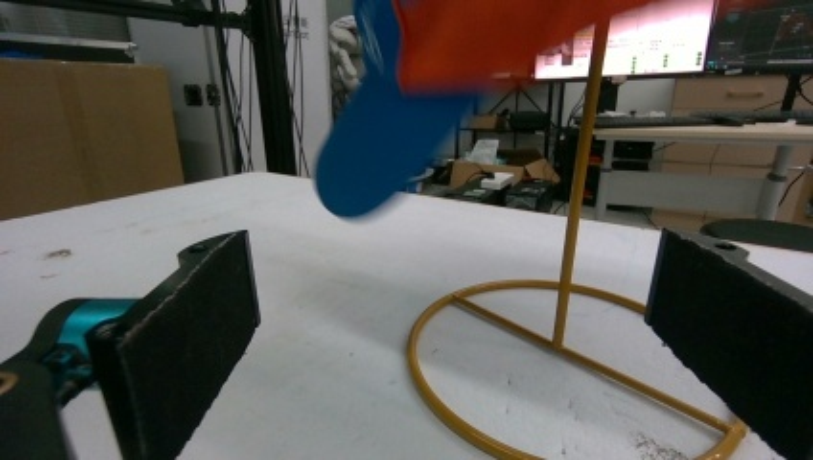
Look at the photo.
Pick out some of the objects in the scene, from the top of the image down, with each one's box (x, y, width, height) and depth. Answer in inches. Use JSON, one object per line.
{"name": "computer monitor", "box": [706, 0, 107, 75], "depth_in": 54.8}
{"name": "cardboard box", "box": [0, 59, 184, 159], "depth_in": 57.2}
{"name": "black keyboard", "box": [690, 109, 123, 14], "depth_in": 54.9}
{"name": "cardboard box", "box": [468, 115, 38, 15], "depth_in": 120.3}
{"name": "black keyboard", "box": [594, 117, 125, 11], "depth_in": 54.7}
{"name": "white desk", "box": [594, 123, 219, 97], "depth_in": 61.1}
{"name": "white desk", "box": [0, 172, 727, 288], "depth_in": 8.1}
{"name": "cardboard box", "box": [792, 172, 21, 54], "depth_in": 76.5}
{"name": "black chair", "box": [700, 218, 113, 35], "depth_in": 40.3}

